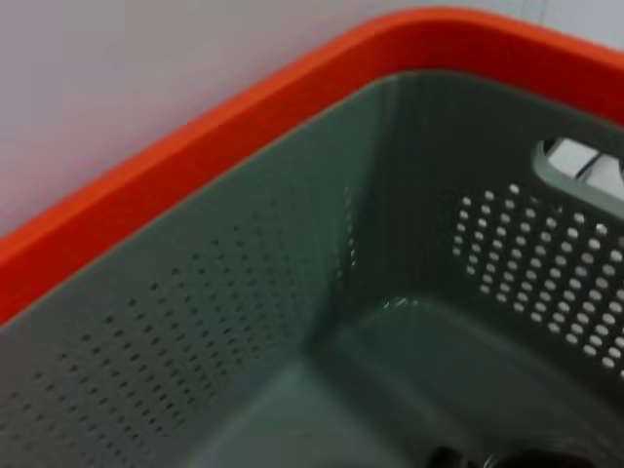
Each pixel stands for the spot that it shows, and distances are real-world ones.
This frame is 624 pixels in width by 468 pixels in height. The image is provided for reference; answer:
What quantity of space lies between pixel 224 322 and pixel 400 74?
137 millimetres

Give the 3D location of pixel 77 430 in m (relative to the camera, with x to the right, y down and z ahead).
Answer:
(-0.094, 0.079, 0.247)

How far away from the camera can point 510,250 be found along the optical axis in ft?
0.984

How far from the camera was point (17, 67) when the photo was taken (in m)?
0.174

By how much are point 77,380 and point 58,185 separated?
0.254 ft

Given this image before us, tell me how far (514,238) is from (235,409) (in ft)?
0.581

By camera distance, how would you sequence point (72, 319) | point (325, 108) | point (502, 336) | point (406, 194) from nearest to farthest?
point (72, 319) → point (325, 108) → point (406, 194) → point (502, 336)

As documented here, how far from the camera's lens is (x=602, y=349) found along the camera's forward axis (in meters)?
0.302

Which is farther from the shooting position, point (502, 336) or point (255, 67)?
point (502, 336)

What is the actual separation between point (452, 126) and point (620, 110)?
0.226 feet

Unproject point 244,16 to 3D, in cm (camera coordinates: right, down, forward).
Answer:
(-2.2, -8.0, 21.5)

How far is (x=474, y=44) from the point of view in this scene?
0.237 m

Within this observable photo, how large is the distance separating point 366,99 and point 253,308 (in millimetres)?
112

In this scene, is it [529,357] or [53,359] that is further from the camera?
[529,357]

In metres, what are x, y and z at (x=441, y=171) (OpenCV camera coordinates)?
(0.065, -0.032, 0.287)

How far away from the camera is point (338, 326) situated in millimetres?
361

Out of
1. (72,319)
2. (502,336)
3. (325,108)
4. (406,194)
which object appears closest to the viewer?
(72,319)

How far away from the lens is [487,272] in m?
0.325

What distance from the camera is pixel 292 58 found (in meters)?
0.242

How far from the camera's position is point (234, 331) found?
0.289 m

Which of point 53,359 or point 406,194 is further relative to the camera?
point 406,194

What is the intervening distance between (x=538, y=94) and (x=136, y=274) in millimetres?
170

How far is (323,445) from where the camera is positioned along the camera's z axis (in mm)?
323
